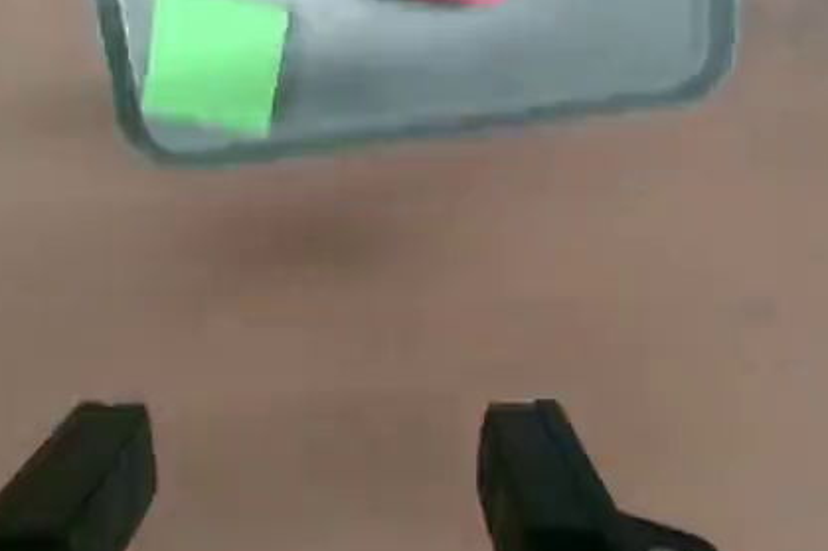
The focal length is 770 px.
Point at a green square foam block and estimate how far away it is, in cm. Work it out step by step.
Pixel: (214, 66)
Opposite edges: (150, 49), (278, 71)
Apparent size = √((278 − 150)² + (71 − 49)²) = 130 px
Physical size ≈ 6.0 cm
Distance = focal length × physical size / apparent size = 770 × 6.0 / 130 = 35.5 cm
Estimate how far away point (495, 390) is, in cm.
48.4
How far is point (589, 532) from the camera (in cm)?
9.9
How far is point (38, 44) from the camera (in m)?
0.406
